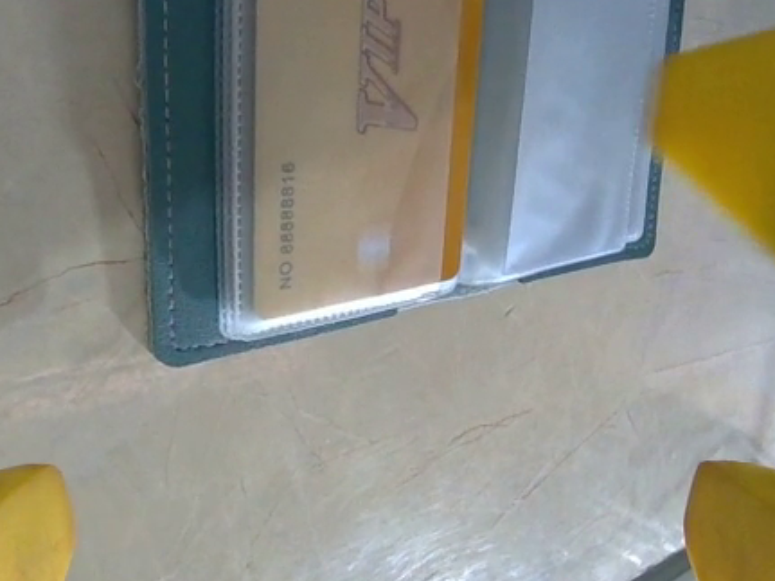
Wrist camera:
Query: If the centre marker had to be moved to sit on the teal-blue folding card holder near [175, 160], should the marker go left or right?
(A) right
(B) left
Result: (B)
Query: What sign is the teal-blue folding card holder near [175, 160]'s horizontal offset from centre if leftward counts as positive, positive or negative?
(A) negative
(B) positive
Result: (B)
